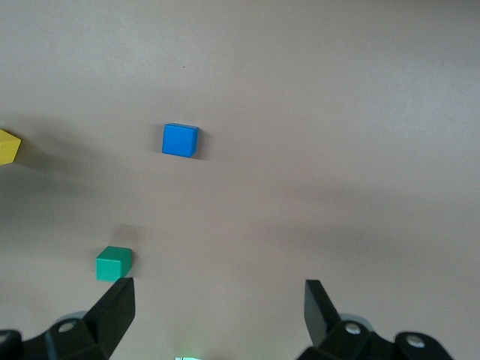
Along the approach vector, what's the offset from the TCP to the blue block seen at (x=181, y=136) in centimeters?
33.4 cm
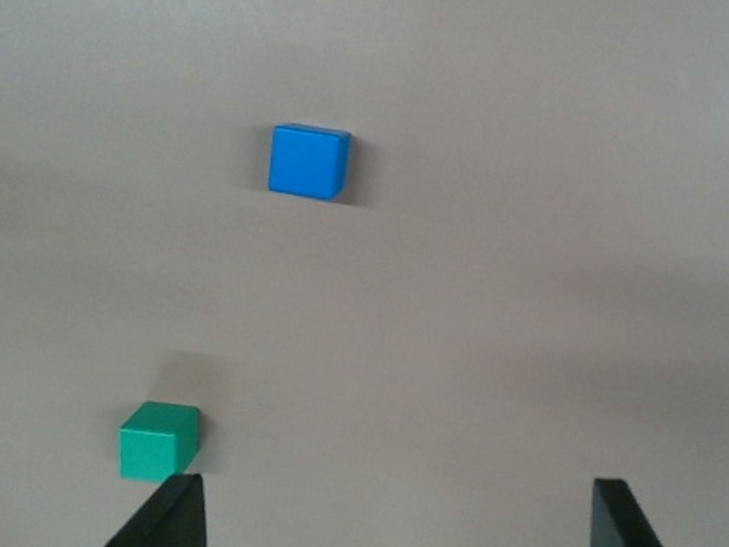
Along the approach vector, what's the offset from the TCP to the blue block seen at (x=305, y=154) in centimeters?
33.8 cm
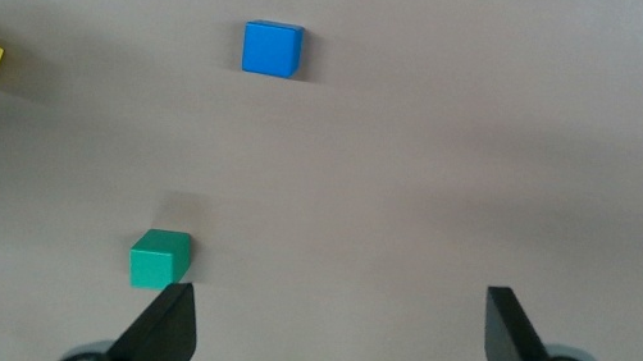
Along the approach vector, what's the offset from the TCP to the blue block seen at (x=270, y=53) in centimeters?
34.0 cm
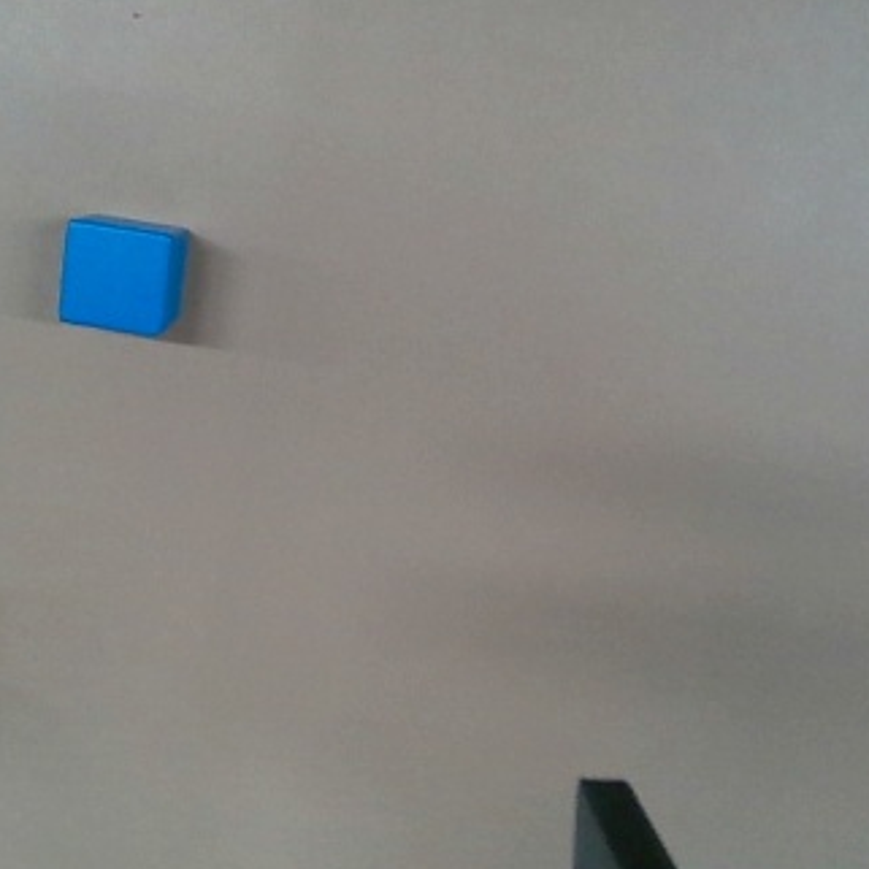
Along the approach vector, what's the offset from the TCP to the blue block seen at (x=120, y=282) in centimeters?
33.9 cm
